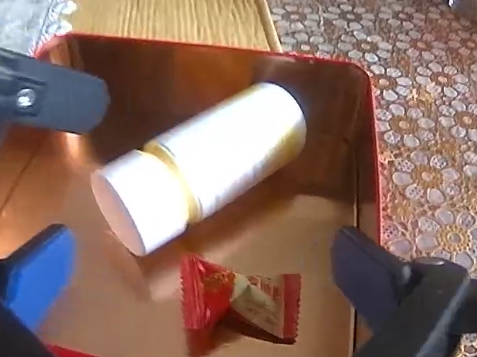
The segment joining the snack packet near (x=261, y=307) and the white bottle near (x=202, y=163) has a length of 7 cm.
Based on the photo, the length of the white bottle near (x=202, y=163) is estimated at 11 cm.
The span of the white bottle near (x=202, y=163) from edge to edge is 4 cm.
